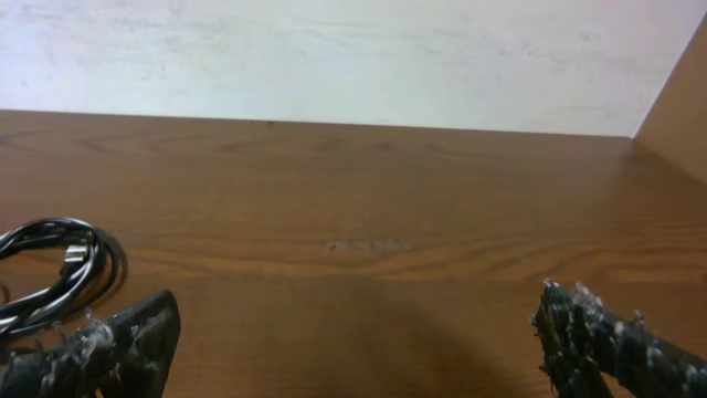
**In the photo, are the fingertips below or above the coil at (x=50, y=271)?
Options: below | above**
below

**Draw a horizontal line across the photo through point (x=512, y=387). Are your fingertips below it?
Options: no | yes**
no

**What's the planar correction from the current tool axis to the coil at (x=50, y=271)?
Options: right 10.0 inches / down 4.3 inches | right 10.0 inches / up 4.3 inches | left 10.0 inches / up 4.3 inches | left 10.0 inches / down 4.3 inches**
left 10.0 inches / down 4.3 inches

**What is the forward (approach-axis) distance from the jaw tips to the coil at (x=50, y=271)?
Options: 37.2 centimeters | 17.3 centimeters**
17.3 centimeters

